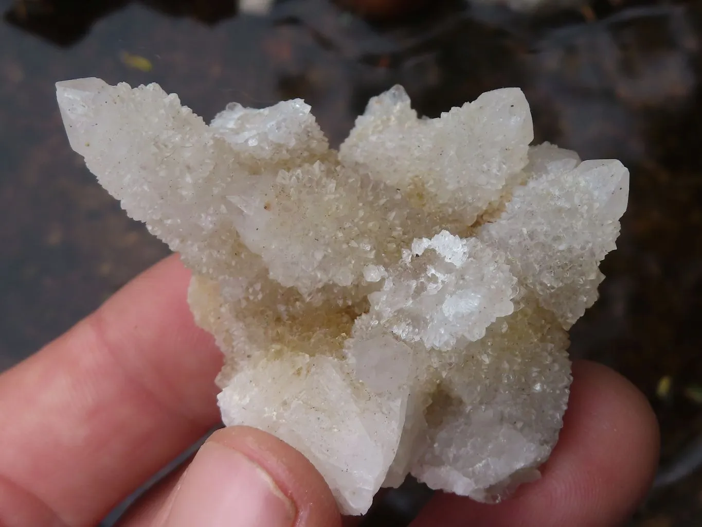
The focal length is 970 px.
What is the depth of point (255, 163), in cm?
12.0
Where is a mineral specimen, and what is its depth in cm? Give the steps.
Pixel: (373, 273)
Endpoints: (61, 112), (567, 369)
Size in the image = sqrt((567 - 61)**2 + (369 - 112)**2) = 568 px
Physical size ~ 6.9 cm
Distance from the camera = focal length * physical size / size in the image = 970 * 6.9 / 568 = 11.8 cm
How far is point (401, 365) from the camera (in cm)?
11.3
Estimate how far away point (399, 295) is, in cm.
11.2
